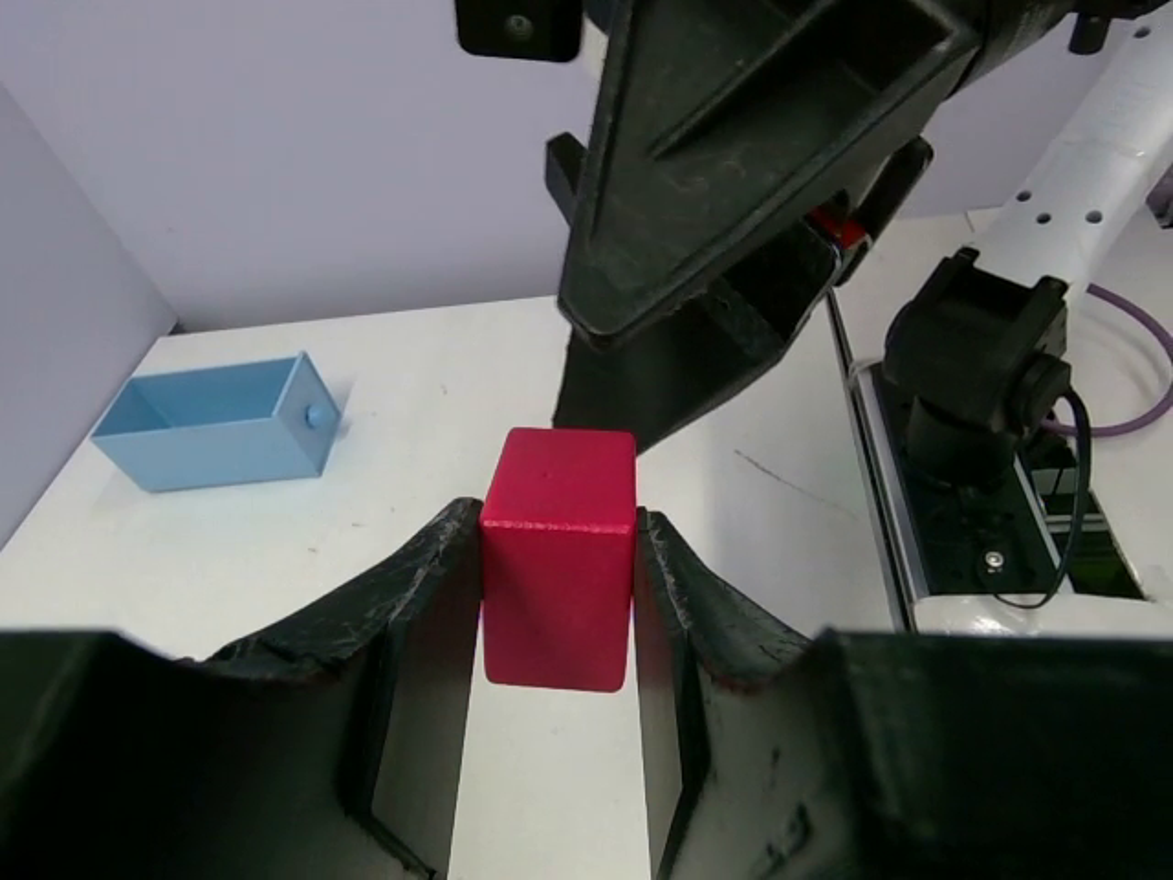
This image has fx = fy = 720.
distance the light blue tray at (250, 429) to the red block at (559, 505) (centimetres):
48.2
the light blue tray measured width (centimetres):
10.0
deeper object, the light blue tray vs the red block:
light blue tray
